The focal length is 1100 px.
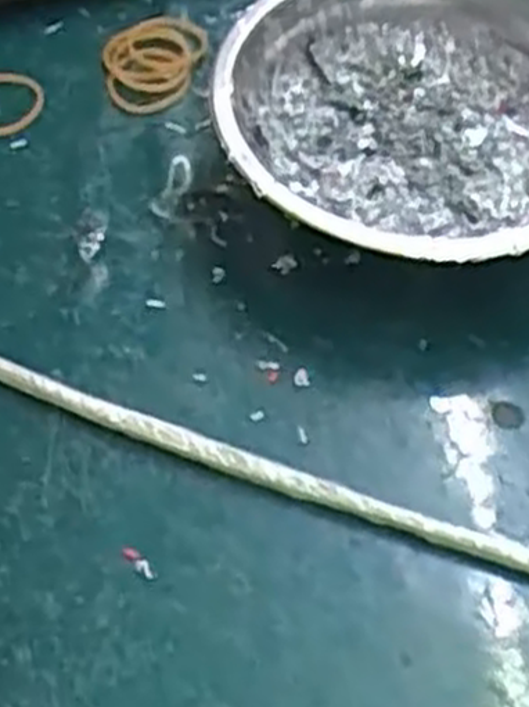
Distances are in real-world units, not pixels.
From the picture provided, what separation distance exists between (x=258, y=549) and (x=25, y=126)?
172 millimetres

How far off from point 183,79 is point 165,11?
0.043 m

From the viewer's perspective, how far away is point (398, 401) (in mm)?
319

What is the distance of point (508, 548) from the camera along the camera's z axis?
28.9 cm

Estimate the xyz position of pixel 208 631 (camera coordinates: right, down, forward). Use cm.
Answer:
(-1.4, 6.9, 28.4)

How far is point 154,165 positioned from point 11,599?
5.94 inches

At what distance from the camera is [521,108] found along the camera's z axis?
364 millimetres

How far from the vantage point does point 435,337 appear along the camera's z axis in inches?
13.00

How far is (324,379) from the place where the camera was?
325mm

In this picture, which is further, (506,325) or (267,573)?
(506,325)

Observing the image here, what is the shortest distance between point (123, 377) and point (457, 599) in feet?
0.363

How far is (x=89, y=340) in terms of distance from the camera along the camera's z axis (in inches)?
12.99

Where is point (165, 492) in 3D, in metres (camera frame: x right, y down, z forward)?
(-0.027, 0.038, 0.306)

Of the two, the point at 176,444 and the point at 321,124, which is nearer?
the point at 176,444

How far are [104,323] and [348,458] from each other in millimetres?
85

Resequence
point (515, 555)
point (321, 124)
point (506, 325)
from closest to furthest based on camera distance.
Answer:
point (515, 555), point (506, 325), point (321, 124)

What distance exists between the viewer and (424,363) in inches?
12.84

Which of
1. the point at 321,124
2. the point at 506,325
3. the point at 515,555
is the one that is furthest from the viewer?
the point at 321,124

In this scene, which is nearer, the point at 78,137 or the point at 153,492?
the point at 153,492

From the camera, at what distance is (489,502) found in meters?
0.304

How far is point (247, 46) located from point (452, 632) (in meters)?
0.186

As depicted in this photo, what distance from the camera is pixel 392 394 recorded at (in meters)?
0.321

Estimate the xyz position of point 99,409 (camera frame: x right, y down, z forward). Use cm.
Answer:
(-4.7, 1.6, 31.3)
